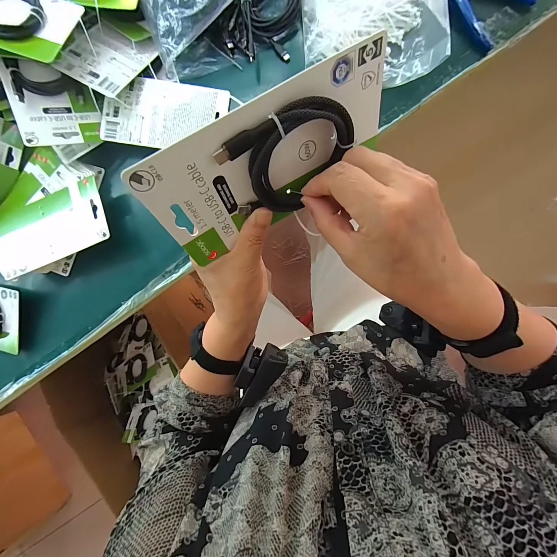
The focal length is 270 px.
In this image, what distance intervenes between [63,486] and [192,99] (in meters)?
1.735

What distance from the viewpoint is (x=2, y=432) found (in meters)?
1.053

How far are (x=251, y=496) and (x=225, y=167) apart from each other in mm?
234

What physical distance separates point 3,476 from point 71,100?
1.472m

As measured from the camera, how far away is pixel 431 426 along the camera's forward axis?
0.710ft

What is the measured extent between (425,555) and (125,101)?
0.571m

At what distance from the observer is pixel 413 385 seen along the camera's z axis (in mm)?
272

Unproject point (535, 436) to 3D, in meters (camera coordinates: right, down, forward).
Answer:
(0.199, 0.122, 0.208)

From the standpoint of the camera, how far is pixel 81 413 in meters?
0.730

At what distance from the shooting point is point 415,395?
25.4cm

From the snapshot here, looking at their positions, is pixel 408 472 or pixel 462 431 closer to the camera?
pixel 408 472

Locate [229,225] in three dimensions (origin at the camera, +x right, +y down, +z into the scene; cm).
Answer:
(-3.9, -4.2, 21.6)

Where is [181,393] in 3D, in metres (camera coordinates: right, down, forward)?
(-0.109, 0.130, 0.302)

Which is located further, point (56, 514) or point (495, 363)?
point (56, 514)

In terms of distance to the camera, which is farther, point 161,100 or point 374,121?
point 161,100

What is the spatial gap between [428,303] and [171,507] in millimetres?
268

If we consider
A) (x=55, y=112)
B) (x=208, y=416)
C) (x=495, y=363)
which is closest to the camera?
(x=495, y=363)

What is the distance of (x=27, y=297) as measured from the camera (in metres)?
0.418

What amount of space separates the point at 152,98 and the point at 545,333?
21.60 inches

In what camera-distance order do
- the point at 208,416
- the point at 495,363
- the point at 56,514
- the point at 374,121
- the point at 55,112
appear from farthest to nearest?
1. the point at 56,514
2. the point at 55,112
3. the point at 208,416
4. the point at 495,363
5. the point at 374,121

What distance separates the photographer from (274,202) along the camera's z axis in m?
0.203

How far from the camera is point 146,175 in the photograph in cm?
15.5

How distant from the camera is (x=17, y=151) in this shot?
413 millimetres
